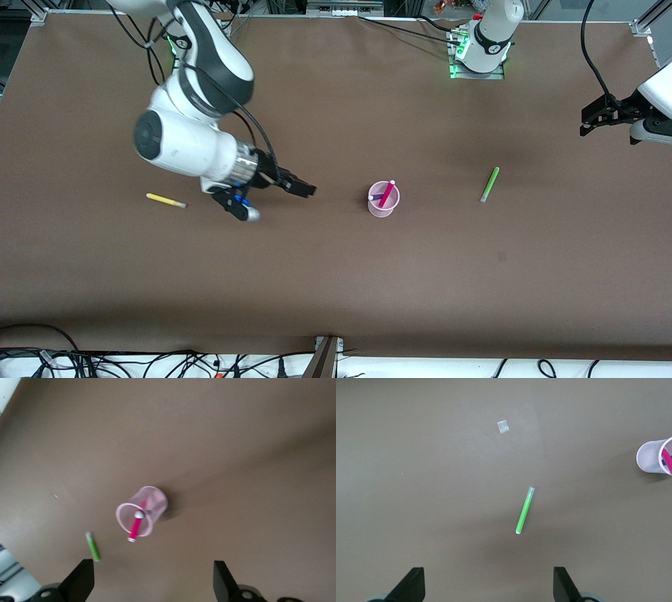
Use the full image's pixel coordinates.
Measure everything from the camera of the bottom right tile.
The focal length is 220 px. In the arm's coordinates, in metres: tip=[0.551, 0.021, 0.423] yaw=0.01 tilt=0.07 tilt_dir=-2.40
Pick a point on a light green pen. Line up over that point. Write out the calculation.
Light green pen: pixel (524, 510)
Going straight down, the gripper lands at: (508, 490)
Offset right in the picture: about 0.043 m
Offset up in the picture: about -0.054 m
Picture right, in the arm's axes = (cos(yaw), sin(yaw)) = (cos(0.01), sin(0.01)) = (1.000, 0.010)
Picture up, in the arm's axes = (-sin(yaw), cos(yaw)) = (-0.010, 1.000)
Move = offset right * picture right + offset up * picture up = 0.043 * (1.000, 0.010) + (-0.054) * (-0.010, 1.000) = (0.044, -0.054) m
New position = tip + move = (0.551, 0.021) + (0.044, -0.054) = (0.595, -0.033) m
Distance to move = sqrt(0.044^2 + (-0.054)^2) = 0.070 m
Lined up before the move (within 0.02 m)? 0.070 >= 0.02, so no
